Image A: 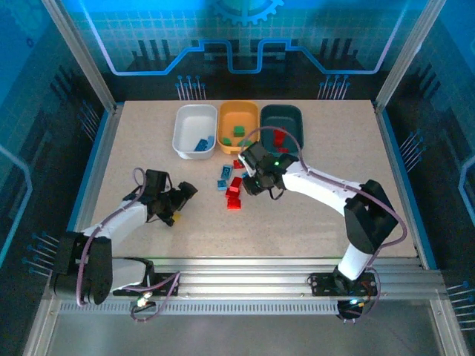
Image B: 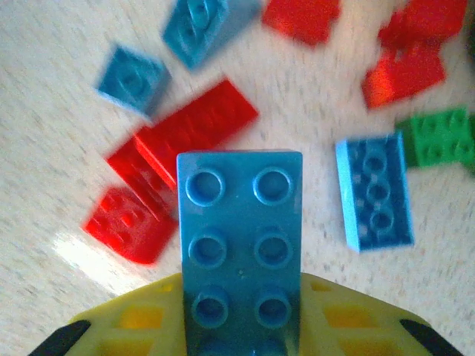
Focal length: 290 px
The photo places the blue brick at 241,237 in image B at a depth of 7.4 centimeters.
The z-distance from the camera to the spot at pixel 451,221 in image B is 18.2 centimeters.
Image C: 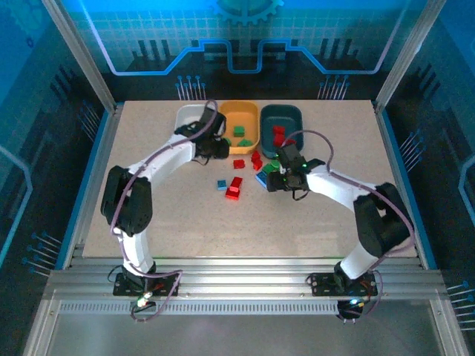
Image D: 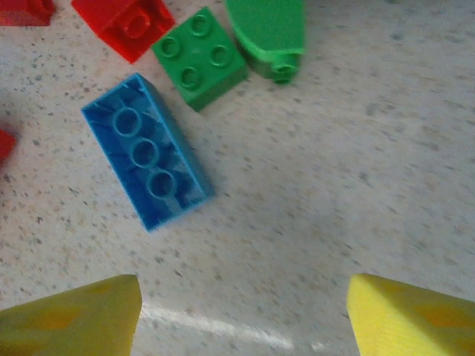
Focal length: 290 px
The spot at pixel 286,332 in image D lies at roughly 14.4 centimeters from the camera.
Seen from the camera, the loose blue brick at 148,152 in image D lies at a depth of 13.5 centimeters.
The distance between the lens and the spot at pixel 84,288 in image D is 7.9 centimeters.
